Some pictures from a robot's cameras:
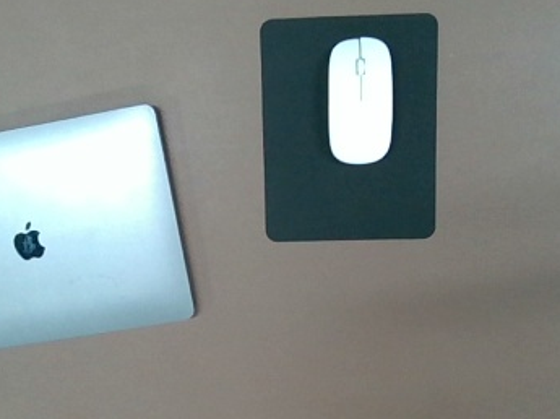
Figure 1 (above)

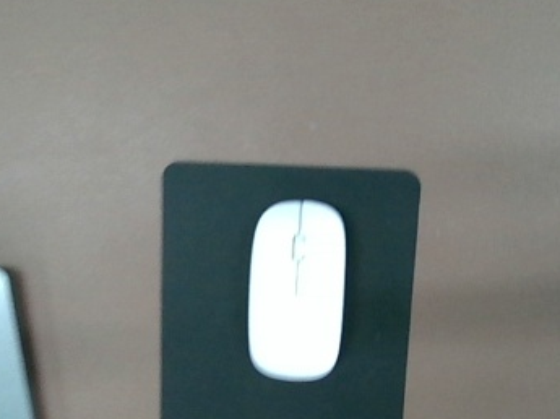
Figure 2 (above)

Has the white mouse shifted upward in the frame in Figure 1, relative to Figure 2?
yes
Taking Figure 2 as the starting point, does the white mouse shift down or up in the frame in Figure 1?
up
